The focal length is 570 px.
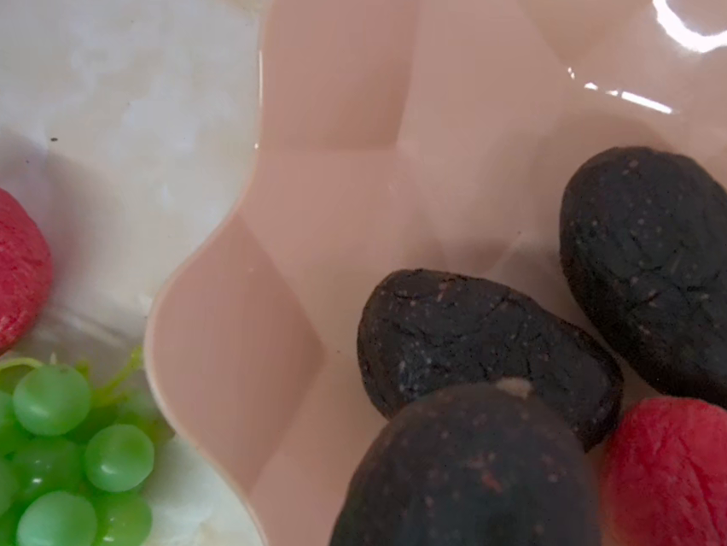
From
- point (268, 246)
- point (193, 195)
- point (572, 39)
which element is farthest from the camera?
point (193, 195)

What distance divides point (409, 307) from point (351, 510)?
0.275ft

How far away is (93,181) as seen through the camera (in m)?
0.224

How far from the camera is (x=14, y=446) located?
0.174 metres

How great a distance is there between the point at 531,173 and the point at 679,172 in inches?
2.29

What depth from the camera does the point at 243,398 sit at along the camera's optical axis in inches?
6.14

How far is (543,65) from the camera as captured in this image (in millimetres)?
196

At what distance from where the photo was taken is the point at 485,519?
0.224ft

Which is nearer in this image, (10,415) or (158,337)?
(158,337)

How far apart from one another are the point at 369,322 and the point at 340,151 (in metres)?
0.051

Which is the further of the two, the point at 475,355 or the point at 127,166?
the point at 127,166

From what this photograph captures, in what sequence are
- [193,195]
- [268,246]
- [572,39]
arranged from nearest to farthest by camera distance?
[268,246] < [572,39] < [193,195]

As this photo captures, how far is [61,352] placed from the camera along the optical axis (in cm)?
21.3

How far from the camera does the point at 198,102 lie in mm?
228

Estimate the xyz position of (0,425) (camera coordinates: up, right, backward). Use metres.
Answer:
(-0.040, -0.098, -0.172)

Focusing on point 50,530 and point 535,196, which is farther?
point 535,196

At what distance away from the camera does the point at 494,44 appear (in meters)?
0.189

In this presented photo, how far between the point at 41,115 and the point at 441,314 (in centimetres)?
16.5

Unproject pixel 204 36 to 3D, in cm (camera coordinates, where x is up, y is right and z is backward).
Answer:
(8.2, -5.7, -23.2)

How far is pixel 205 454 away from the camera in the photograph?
0.144m

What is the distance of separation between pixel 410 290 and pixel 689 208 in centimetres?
8.4

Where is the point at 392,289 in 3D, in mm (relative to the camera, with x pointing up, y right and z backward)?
(-5, 10, -161)

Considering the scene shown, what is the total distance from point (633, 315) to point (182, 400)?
0.414 feet
